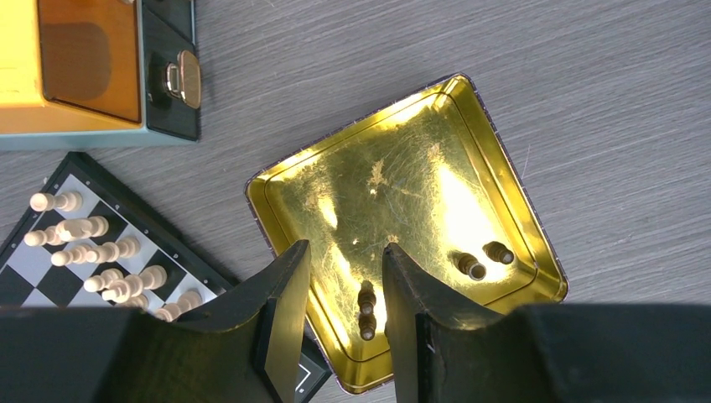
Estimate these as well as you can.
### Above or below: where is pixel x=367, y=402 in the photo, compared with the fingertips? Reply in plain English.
Pixel x=367, y=402 appears below the fingertips in the photo.

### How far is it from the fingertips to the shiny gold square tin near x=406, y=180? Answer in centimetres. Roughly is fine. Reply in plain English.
Straight-line range from the fingertips to the shiny gold square tin near x=406, y=180: 15 cm.

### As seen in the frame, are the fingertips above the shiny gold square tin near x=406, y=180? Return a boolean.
False.

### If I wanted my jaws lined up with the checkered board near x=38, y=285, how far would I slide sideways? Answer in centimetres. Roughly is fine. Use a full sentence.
The off-center distance of the checkered board from the gripper centerline is 26 cm to the left.

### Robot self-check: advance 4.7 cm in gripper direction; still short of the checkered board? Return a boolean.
True

